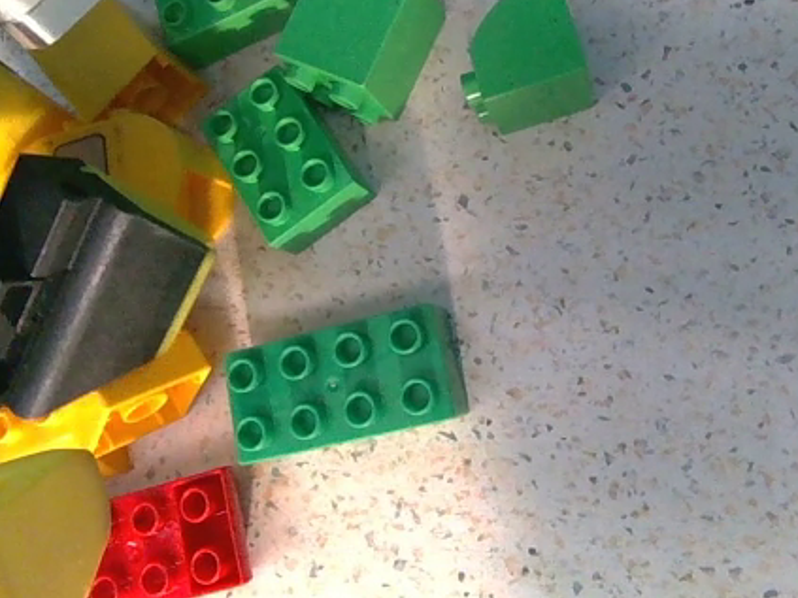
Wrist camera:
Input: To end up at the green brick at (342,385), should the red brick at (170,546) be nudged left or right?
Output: right
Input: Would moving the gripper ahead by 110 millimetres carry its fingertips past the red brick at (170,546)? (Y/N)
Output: Y.
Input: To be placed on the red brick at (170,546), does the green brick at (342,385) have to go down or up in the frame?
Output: down
